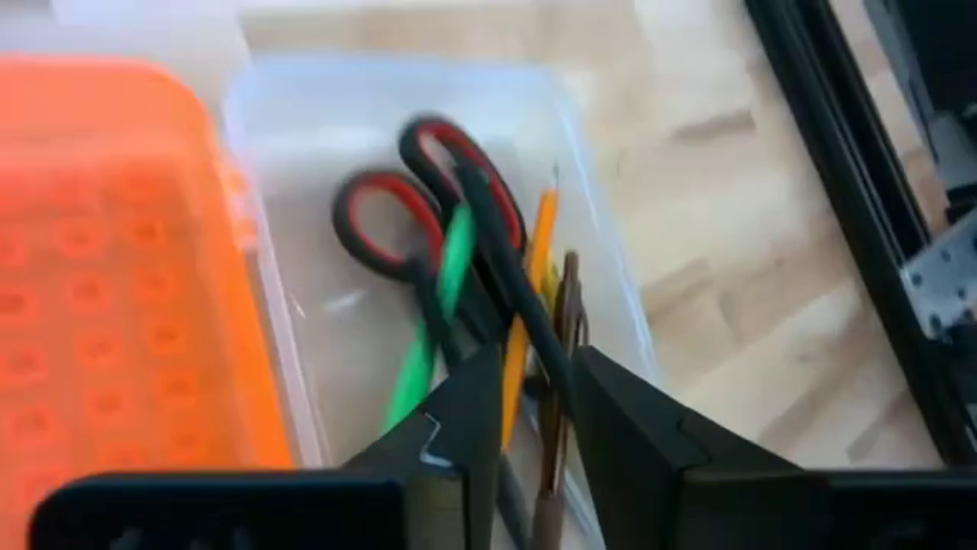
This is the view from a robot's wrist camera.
Prompt: If the robot finishes with the orange lid @ (141, 391) and moves on to the orange pencil @ (516, 344), is its sideways motion in the image to the left or right?
Response: right

Prompt: If I slice the image with a vertical cut through the gripper, which piece, right or left, would contain the green pen @ (415, 375)?
Response: left

Prompt: Suppose the camera were aimed squarely at the orange lid @ (141, 391). Which way, right or left, should it pan to center the orange pencil @ (516, 344)?
Response: right

